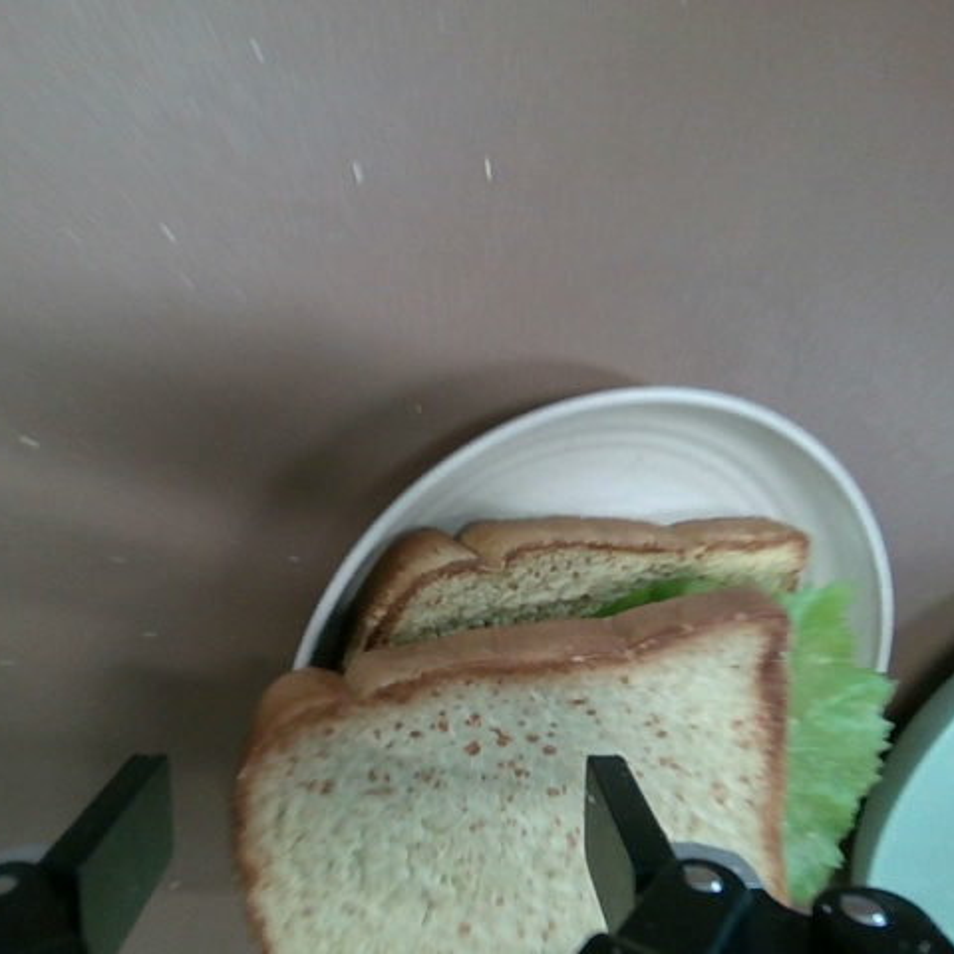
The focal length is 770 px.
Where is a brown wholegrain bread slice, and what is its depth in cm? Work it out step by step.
Location: (410, 786)
Endpoints: (238, 838), (783, 749)
Span in the image = sqrt((783 - 238)^2 + (838 - 749)^2) = 552 px
Physical span: about 15.0 cm
Depth = focal length * physical span / span in the image = 770 * 15.0 / 552 = 20.9 cm
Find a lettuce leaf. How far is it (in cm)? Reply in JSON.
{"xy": [839, 730], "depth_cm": 24.3}
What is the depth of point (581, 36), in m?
0.199
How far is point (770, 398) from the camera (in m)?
0.248
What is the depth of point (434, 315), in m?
0.212
